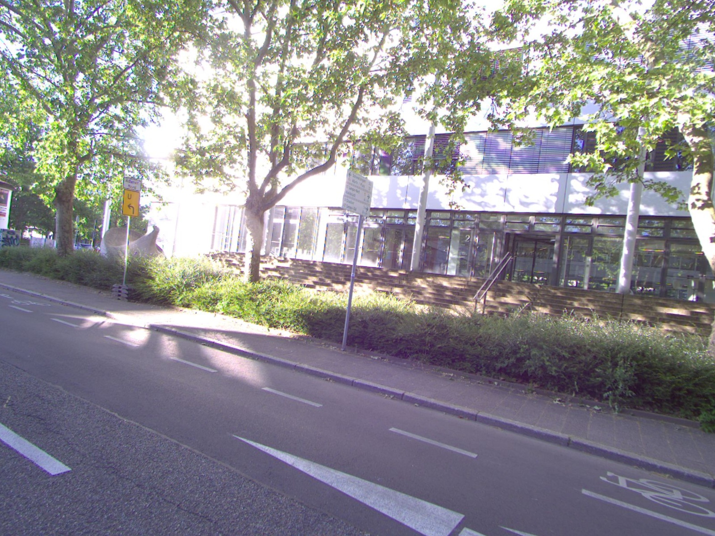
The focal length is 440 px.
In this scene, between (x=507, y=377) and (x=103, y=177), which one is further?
(x=103, y=177)

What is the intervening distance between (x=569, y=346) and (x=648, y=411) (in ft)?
4.67

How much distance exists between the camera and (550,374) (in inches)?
293

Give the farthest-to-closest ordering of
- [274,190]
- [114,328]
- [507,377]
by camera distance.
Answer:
[274,190] → [114,328] → [507,377]

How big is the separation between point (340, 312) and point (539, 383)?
4.44m

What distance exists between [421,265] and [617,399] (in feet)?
52.3

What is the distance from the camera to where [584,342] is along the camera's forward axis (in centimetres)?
771

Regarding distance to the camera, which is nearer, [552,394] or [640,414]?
[640,414]

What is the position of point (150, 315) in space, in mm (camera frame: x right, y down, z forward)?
(-5150, 1138, 10812)

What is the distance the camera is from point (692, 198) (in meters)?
8.01

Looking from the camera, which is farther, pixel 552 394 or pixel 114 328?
pixel 114 328

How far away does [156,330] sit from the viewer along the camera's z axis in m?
9.47

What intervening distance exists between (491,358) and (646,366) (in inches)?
91.6

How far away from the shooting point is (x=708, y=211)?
764cm

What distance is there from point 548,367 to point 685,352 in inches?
86.2

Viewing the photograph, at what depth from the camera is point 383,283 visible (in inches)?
687

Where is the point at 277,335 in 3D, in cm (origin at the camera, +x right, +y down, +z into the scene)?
(-185, 152, 1018)

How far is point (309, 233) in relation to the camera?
3653 centimetres

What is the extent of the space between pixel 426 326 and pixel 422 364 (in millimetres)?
848

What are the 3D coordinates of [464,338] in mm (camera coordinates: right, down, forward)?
(2073, 1319, 8579)

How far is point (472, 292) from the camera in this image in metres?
16.0

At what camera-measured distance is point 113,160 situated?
21.7m

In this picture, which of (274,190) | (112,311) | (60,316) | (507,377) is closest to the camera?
(507,377)
